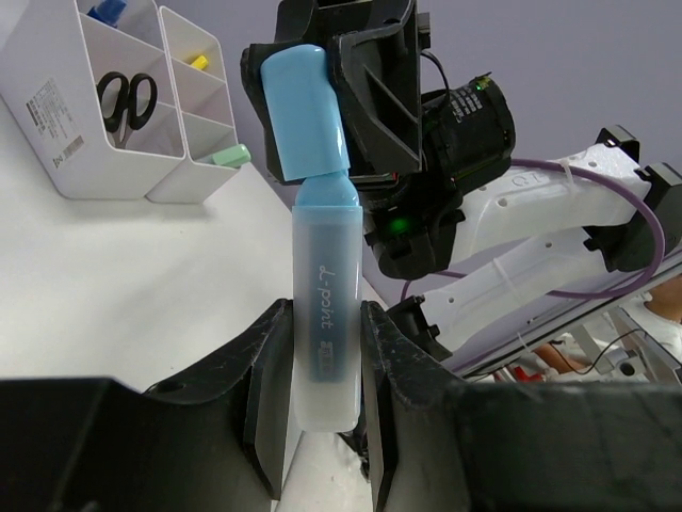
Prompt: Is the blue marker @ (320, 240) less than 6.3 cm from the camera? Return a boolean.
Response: false

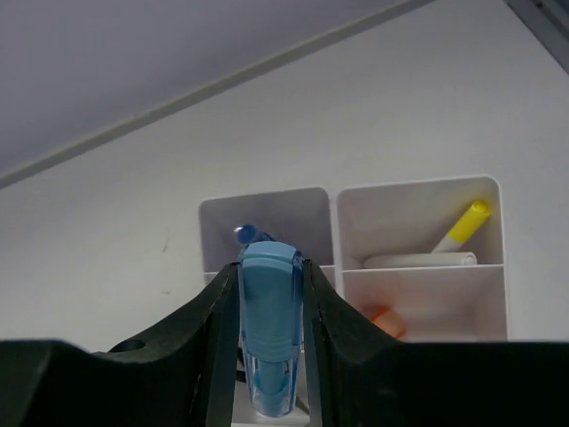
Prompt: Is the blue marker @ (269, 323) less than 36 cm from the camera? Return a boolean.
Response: true

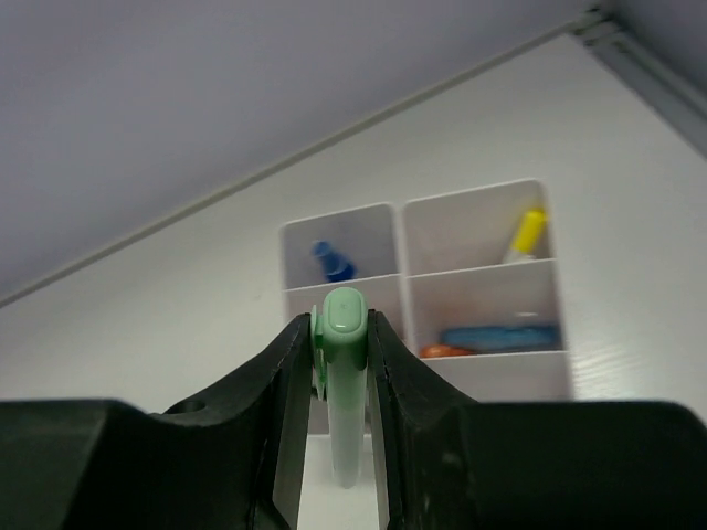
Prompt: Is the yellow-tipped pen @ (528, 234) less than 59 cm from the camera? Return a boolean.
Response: true

